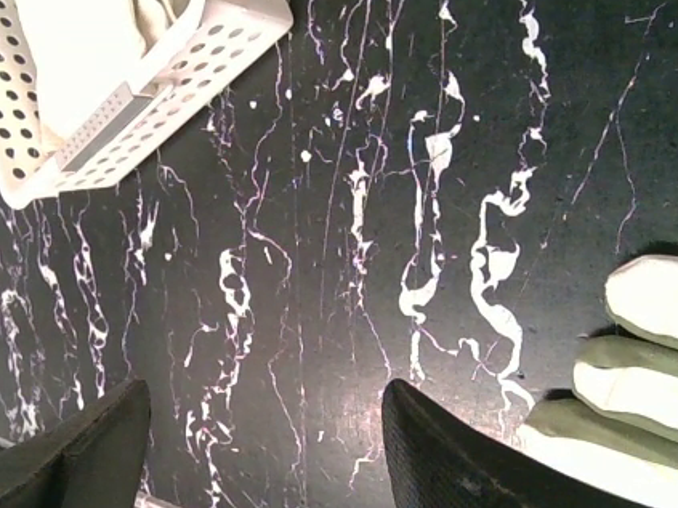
Input: Is the glove located at column 677, row 423 closer to the image's right edge than to its left edge? Return JSON.
Output: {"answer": "yes"}
Input: Seen from the camera, to align the gripper with the glove located at column 677, row 423, should I move the glove located at column 677, row 423 right or left? Return JSON.
Output: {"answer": "left"}
